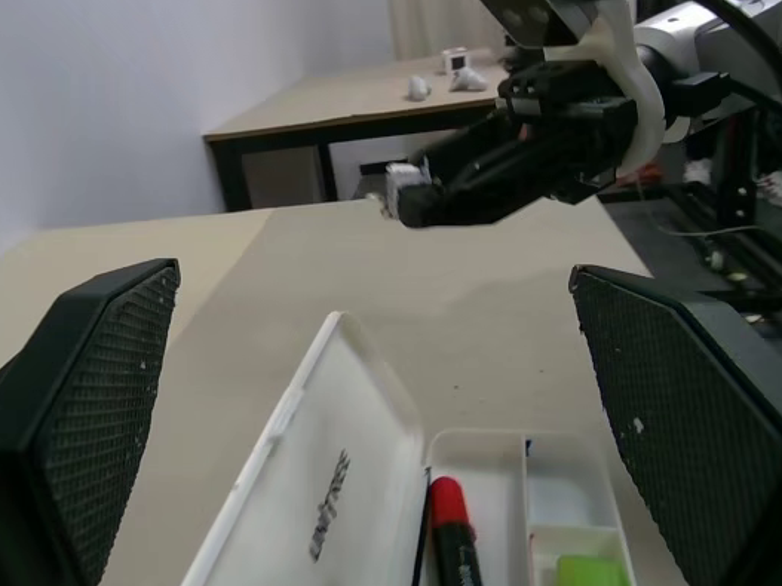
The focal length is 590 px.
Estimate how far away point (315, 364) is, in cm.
24.5
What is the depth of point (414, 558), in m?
0.241
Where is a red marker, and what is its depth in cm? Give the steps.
Location: (453, 536)
Opposite edges: (434, 542), (473, 535)
Span in the image = sqrt((473 - 434)^2 + (542 - 535)^2) = 40 px
Actual span ≈ 1.7 cm
Depth = focal length * actual span / span in the image = 590 * 1.7 / 40 = 25.1 cm
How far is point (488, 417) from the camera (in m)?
0.333
